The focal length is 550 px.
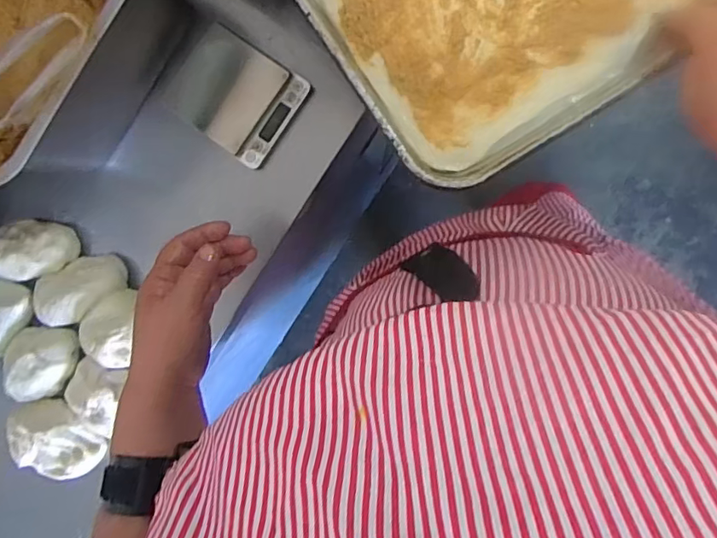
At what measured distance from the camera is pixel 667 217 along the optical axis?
125.9 cm

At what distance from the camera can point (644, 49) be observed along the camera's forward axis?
34.7cm

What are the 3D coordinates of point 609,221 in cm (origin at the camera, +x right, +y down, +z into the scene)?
(59.2, -12.3, 129.5)

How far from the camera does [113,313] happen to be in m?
0.556

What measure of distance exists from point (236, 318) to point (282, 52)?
0.932 feet

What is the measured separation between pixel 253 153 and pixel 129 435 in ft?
0.897

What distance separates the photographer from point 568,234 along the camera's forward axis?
1.335ft

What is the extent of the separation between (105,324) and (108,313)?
10 millimetres

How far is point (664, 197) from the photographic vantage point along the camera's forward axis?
4.103 feet

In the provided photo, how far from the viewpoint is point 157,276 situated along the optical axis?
1.394ft

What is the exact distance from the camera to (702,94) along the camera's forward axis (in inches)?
11.07

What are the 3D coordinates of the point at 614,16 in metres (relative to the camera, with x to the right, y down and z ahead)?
(0.171, -0.170, 0.346)

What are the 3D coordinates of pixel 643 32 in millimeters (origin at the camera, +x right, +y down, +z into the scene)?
(189, -158, 344)

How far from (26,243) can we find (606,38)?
1.825 feet

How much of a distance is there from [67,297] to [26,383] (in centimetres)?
9.2

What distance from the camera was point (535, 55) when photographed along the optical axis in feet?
1.148

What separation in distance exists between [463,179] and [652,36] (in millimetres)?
158

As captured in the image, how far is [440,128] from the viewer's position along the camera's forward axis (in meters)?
0.361
